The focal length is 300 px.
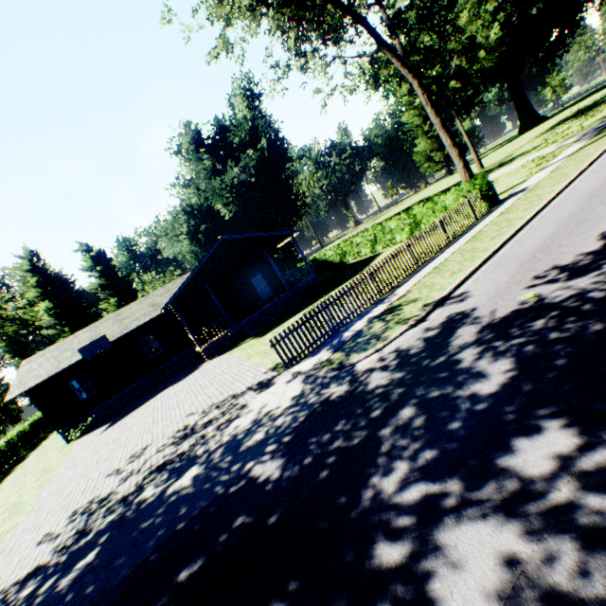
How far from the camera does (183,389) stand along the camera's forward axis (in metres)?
16.7

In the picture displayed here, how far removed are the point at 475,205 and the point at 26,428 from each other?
44.1 meters

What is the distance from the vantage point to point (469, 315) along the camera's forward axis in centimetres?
723

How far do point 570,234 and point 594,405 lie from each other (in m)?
6.73

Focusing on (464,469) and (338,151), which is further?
(338,151)

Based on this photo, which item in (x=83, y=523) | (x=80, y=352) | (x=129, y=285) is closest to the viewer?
(x=83, y=523)

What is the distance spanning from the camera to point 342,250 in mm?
27359

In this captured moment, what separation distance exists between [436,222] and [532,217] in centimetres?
376

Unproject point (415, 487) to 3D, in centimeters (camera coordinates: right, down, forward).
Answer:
(146, 239, 394)

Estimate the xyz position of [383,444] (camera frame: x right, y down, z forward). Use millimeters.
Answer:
(1311, 2292, 4906)

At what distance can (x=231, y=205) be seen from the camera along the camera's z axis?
1382 inches

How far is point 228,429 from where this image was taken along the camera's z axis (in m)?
8.63

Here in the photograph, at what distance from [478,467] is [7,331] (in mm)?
87966

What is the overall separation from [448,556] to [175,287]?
89.1 ft

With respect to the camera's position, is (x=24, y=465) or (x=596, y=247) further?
(x=24, y=465)

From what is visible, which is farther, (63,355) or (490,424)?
(63,355)

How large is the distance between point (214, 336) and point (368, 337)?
16.0 m

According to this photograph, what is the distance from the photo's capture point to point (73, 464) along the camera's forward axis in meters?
14.8

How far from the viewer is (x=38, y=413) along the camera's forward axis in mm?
35031

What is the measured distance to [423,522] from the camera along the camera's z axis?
3482 mm

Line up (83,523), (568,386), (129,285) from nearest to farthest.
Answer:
(568,386)
(83,523)
(129,285)

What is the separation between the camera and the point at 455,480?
373 cm

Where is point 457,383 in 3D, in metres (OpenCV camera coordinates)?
(2.69, 1.41, 5.26)
